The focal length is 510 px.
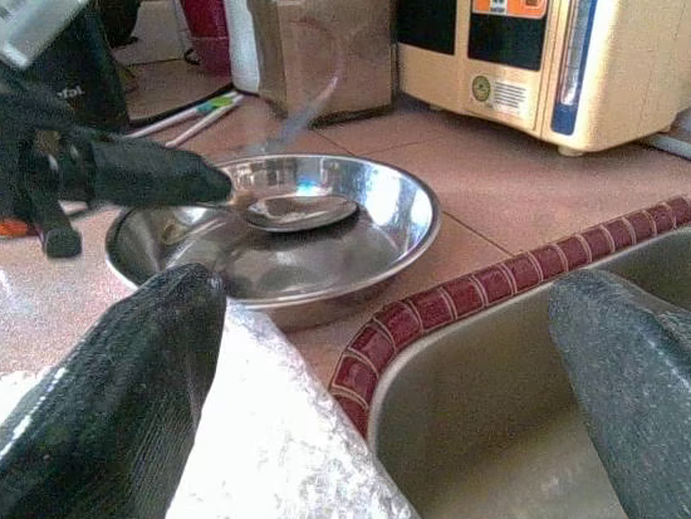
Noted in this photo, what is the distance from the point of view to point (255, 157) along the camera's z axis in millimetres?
303

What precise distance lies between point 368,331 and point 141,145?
134 mm

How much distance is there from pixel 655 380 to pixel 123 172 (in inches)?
8.28

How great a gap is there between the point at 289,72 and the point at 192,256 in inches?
8.96

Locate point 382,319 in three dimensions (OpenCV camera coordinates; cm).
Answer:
(1.6, 2.7, 22.7)

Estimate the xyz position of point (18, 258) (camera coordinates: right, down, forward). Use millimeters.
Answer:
(-191, -1, 297)

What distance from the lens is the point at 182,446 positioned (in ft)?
0.246

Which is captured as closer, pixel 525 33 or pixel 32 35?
pixel 32 35

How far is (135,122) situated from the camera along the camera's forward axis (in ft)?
1.571

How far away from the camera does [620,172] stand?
343 millimetres

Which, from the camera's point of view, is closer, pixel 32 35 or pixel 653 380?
pixel 653 380

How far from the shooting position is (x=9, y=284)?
27.5cm

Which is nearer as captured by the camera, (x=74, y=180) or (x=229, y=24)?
(x=74, y=180)

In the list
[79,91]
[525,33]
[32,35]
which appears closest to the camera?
[32,35]

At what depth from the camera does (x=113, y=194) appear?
0.217m

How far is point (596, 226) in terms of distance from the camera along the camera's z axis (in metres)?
0.286

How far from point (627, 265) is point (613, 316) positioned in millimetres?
250

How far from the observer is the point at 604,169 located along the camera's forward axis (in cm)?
35.0

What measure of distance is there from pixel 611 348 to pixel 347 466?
86 mm

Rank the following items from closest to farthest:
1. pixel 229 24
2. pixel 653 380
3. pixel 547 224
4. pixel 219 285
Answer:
1. pixel 653 380
2. pixel 219 285
3. pixel 547 224
4. pixel 229 24

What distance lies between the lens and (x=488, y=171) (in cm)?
35.7

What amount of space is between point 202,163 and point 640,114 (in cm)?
28.7

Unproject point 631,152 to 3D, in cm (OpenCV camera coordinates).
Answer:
(21.7, -8.1, 37.2)
